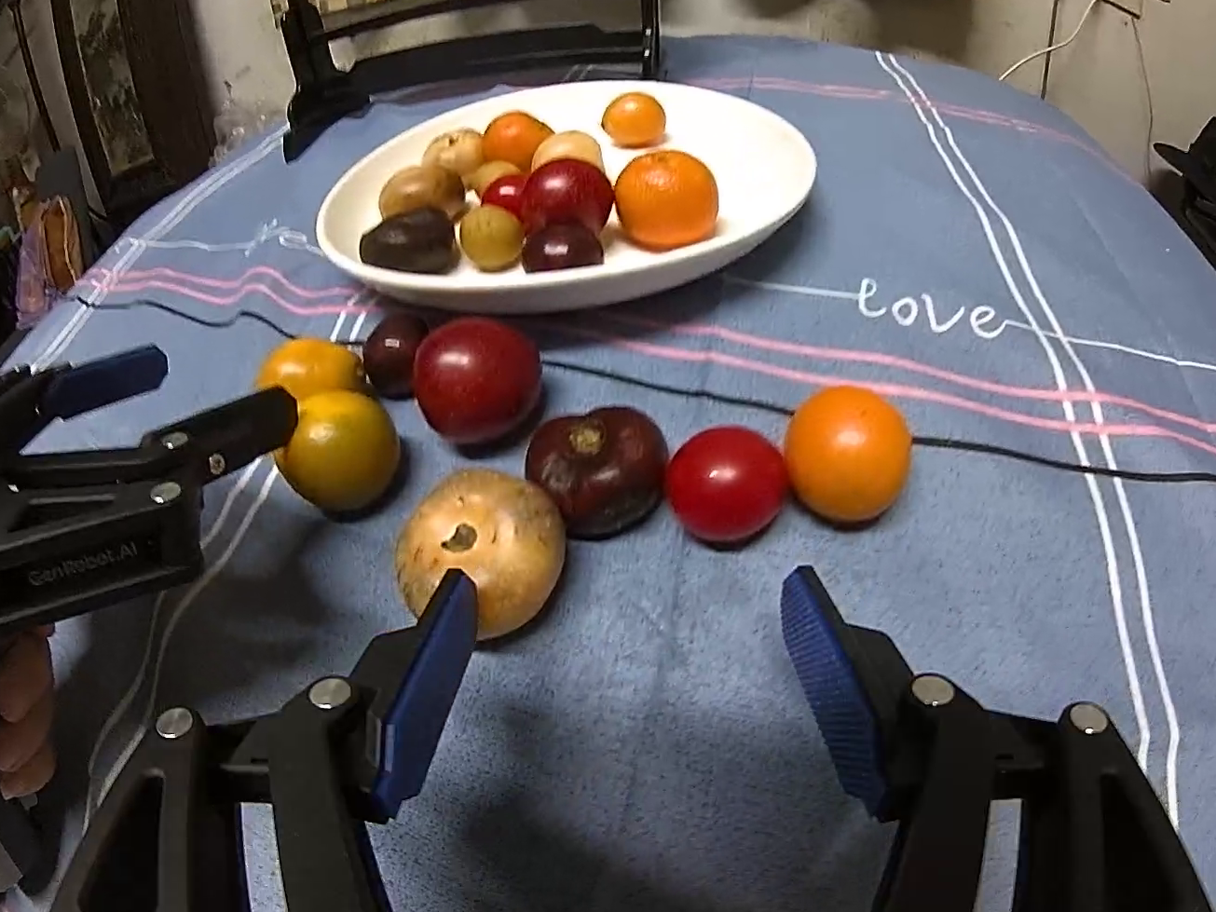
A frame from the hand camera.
- Width of the red tomato at pixel (725, 477) please. Use inches. Return JSON.
- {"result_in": 1.2}
- Please determine how far apart the white plate at pixel (761, 162) and the red tomato at pixel (725, 477) are. Use inches. Return JSON.
- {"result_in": 8.2}
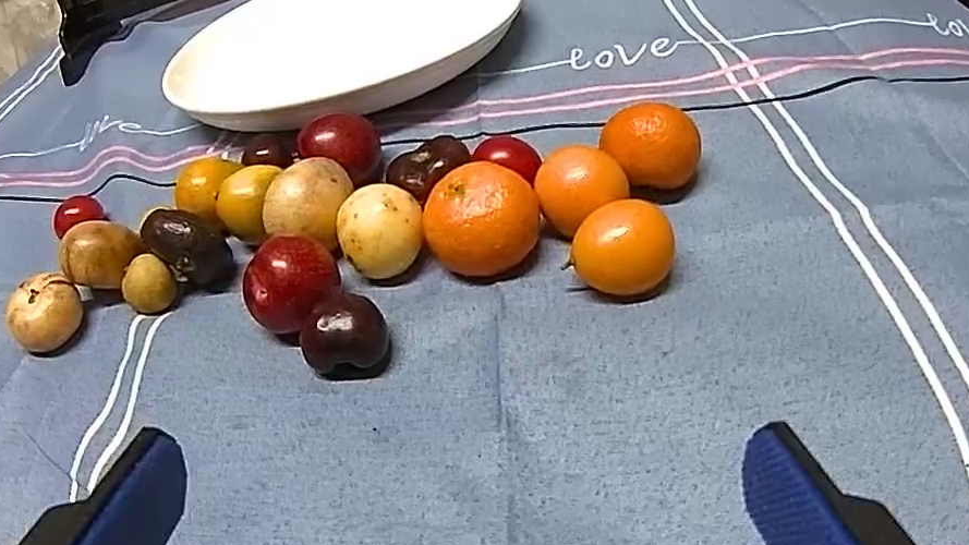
- Width of the smooth orange fruit at pixel (479, 215) please. Use inches. Return JSON.
- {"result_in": 1.8}
- Please determine how far apart the smooth orange fruit at pixel (479, 215) and the white oval dish at pixel (364, 38) are. Use inches. Return JSON.
- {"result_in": 10.7}
